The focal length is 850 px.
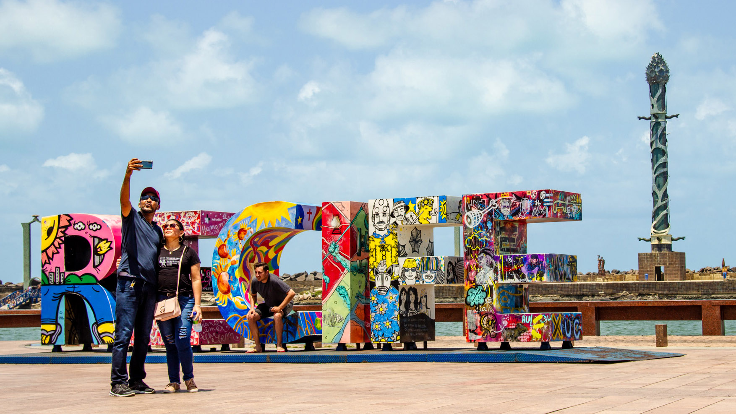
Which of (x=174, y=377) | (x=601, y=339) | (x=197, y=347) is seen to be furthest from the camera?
(x=601, y=339)

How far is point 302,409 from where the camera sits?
24.7 feet

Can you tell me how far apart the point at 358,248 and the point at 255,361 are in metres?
3.02

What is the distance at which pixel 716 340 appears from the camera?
65.8 ft

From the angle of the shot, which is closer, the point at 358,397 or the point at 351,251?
the point at 358,397

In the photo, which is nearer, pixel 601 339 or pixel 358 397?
pixel 358 397

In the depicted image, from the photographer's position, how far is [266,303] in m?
16.3

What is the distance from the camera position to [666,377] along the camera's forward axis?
32.8 ft

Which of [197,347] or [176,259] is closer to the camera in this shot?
[176,259]

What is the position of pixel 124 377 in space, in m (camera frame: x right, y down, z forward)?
(-2.63, 1.84, 9.16)

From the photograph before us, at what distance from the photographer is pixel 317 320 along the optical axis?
1670 cm

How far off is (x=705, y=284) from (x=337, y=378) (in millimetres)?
42882

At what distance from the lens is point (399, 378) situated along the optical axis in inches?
419

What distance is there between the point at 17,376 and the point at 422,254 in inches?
286

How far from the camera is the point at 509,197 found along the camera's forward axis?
15.1 m

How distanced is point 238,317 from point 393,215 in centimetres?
371

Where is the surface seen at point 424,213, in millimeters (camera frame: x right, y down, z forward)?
(1050, 116, 15633)

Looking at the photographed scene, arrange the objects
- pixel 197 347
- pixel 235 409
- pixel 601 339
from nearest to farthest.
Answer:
pixel 235 409
pixel 197 347
pixel 601 339

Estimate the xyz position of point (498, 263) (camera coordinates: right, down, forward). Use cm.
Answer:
(234, 101, 1516)

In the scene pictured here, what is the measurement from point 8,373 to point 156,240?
549 cm

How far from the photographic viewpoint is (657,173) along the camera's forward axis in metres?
57.4

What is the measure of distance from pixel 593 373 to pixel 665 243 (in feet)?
162

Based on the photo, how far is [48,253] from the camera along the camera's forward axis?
17.9 m
